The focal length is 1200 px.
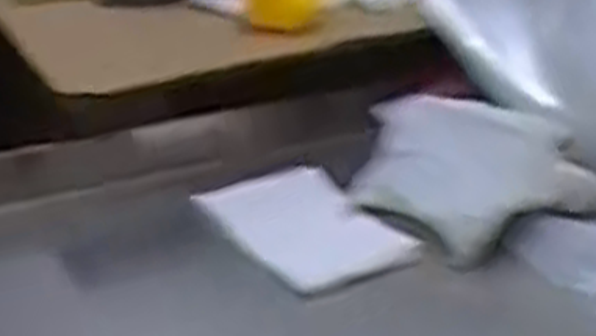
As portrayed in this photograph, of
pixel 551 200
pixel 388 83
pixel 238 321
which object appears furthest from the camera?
pixel 388 83

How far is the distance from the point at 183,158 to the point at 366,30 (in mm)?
128

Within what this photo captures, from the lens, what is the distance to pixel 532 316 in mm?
562

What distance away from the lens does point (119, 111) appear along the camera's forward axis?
623 millimetres

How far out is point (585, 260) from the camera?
0.58 metres

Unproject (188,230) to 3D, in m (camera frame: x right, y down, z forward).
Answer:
(-0.056, 0.032, 0.615)

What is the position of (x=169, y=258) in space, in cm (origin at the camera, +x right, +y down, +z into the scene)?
(-6.3, 4.5, 59.0)

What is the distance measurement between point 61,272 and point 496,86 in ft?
0.82

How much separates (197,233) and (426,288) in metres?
0.12

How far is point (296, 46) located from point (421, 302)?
0.18 meters

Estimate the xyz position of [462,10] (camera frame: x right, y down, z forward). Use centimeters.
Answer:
(9.2, -8.8, 67.3)

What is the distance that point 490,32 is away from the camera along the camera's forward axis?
0.67m

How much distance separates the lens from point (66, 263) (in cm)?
59.1

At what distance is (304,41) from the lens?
0.67 m

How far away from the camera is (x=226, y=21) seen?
2.340 feet

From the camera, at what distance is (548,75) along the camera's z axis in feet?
2.14

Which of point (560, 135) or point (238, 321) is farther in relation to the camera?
point (560, 135)

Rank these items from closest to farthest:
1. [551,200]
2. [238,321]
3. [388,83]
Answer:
[238,321] → [551,200] → [388,83]

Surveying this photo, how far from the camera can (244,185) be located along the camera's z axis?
63.4 centimetres

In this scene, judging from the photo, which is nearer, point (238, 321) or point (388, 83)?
point (238, 321)

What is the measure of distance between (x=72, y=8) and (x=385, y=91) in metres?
0.18

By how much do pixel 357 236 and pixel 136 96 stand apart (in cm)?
13.4
